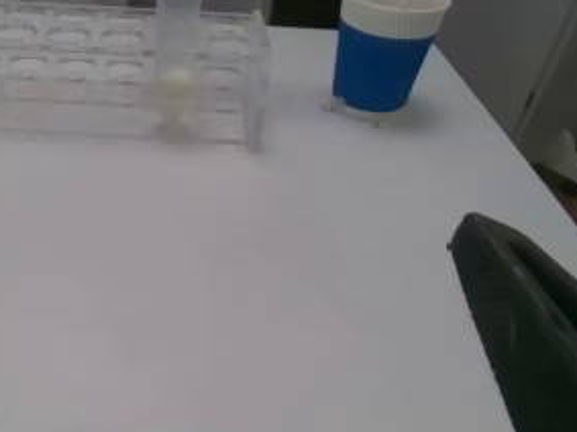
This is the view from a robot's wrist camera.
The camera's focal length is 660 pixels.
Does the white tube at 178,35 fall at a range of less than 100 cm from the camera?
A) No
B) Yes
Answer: B
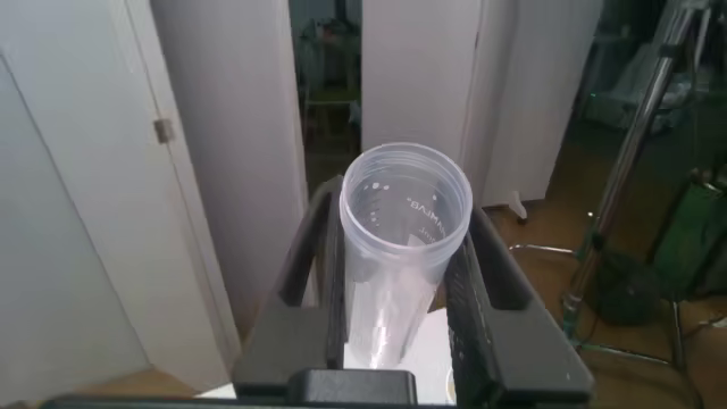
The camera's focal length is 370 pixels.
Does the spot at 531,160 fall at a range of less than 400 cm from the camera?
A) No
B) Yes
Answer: B
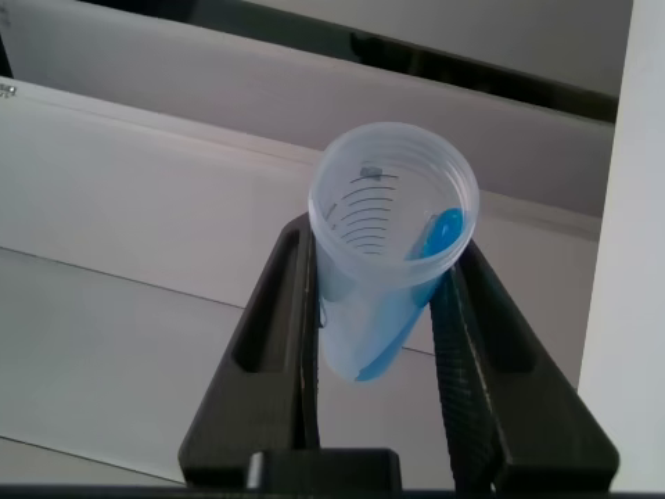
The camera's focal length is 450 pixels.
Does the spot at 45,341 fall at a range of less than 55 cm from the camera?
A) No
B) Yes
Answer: A
